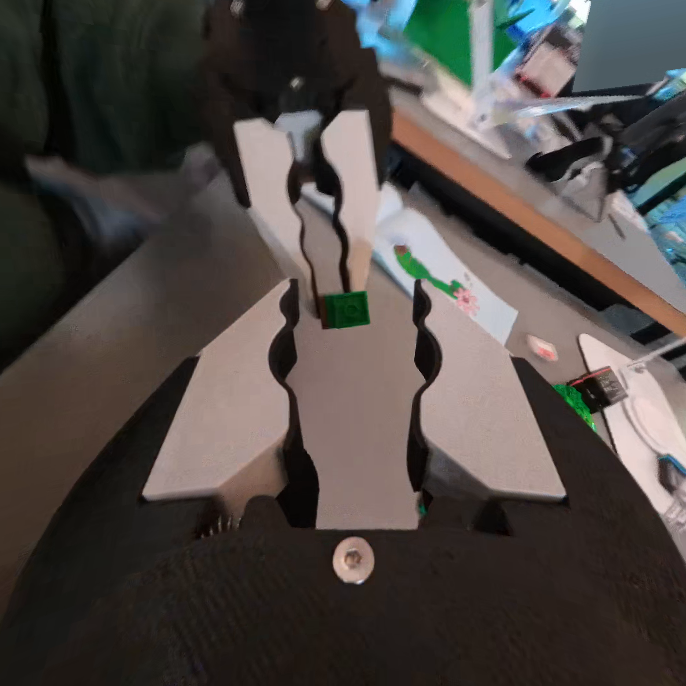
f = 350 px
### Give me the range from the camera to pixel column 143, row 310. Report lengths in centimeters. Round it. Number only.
22

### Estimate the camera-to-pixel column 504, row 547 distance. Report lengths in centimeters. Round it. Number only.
5

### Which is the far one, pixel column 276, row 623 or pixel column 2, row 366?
pixel column 2, row 366

